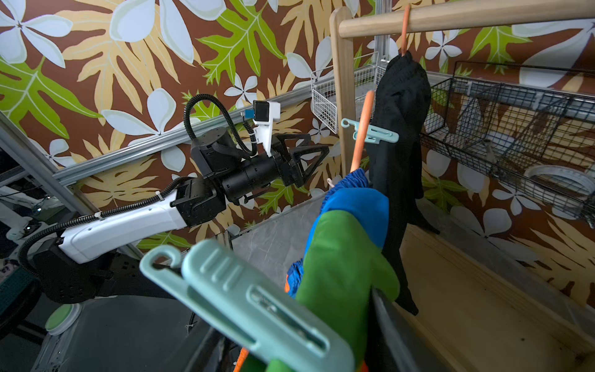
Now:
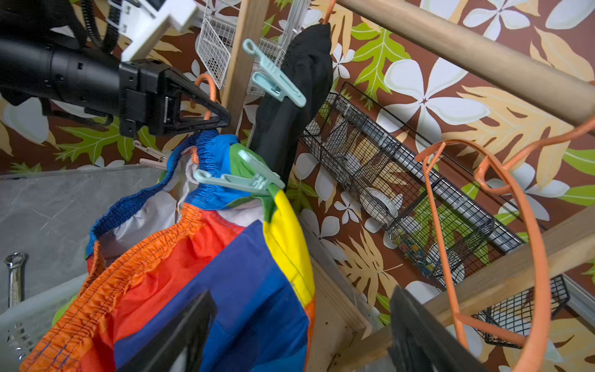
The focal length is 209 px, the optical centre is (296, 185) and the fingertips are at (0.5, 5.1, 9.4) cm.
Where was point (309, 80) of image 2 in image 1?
[398, 115]
